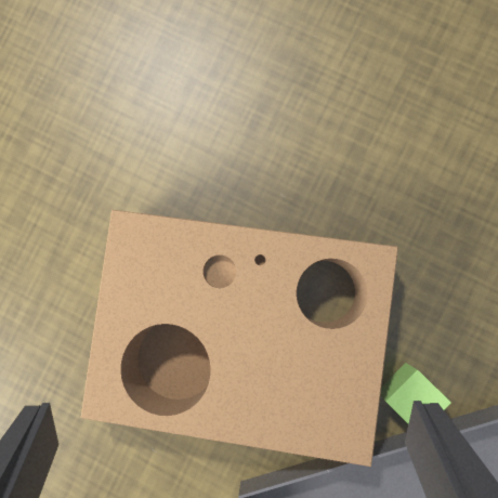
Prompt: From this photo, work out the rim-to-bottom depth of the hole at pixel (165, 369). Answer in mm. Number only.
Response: 37

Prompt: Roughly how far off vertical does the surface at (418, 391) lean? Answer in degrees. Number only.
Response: 90

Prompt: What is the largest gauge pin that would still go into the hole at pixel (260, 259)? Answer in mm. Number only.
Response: 6

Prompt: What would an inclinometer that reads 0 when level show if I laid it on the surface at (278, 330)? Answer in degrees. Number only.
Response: 0

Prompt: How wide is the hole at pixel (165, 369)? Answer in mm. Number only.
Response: 48

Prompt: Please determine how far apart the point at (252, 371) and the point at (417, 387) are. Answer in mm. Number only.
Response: 89

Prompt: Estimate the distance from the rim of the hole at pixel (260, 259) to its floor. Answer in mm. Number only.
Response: 7

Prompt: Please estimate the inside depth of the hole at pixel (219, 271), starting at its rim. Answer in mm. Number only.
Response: 6

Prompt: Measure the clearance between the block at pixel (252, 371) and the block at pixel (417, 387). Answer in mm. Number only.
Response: 7

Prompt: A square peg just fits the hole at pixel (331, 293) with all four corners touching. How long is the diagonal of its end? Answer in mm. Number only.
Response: 37

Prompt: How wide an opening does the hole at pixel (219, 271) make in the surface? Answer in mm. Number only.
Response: 18

